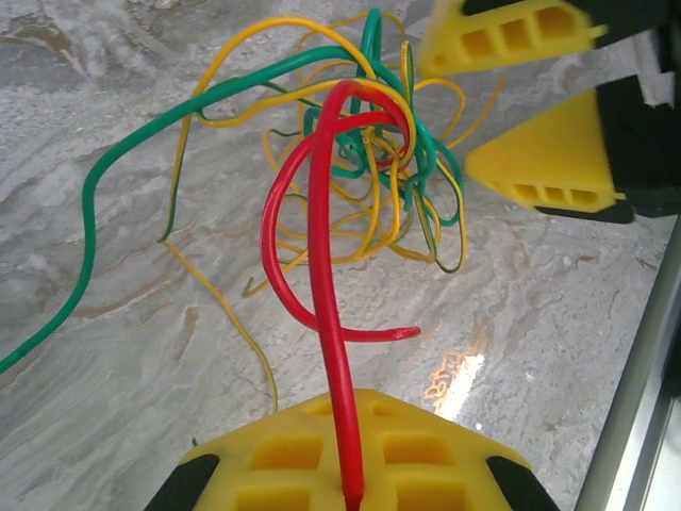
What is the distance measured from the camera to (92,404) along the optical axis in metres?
0.169

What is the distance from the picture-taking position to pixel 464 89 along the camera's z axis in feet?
0.857

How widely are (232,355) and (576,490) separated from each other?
177mm

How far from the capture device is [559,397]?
0.212m

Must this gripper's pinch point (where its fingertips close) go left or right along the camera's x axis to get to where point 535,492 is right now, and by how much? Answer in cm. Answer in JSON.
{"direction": "right", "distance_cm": 2.4}

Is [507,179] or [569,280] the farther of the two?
[569,280]

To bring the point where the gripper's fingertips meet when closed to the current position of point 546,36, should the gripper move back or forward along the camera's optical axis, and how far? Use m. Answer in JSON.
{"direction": "forward", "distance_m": 0.024}

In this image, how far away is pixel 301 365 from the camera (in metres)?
0.191

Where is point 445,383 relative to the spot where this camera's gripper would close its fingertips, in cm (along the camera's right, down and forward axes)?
(4.7, 2.7, 10.9)

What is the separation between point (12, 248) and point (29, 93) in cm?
8.1

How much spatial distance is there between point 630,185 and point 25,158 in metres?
0.260

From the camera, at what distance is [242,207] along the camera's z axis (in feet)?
0.682

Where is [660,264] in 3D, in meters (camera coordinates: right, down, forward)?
(0.192, 0.005, 0.252)

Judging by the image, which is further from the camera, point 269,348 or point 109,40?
point 109,40

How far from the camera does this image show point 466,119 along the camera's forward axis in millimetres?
254

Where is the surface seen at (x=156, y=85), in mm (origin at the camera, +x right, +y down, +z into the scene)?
(-100, -90, 219)

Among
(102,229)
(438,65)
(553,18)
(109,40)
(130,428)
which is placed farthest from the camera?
(109,40)

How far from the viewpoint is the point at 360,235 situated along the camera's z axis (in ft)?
0.705

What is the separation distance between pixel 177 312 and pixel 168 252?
0.029 meters

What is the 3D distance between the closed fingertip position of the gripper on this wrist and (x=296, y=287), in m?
0.113

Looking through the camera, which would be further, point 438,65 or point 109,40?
point 109,40

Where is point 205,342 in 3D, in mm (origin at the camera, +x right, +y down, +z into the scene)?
(-62, 38, 185)

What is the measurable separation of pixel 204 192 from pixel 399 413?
0.536ft

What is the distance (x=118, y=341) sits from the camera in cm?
17.8

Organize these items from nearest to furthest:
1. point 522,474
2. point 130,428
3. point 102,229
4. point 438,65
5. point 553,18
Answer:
1. point 522,474
2. point 553,18
3. point 438,65
4. point 130,428
5. point 102,229

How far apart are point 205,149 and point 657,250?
272 millimetres

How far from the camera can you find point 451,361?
0.206 metres
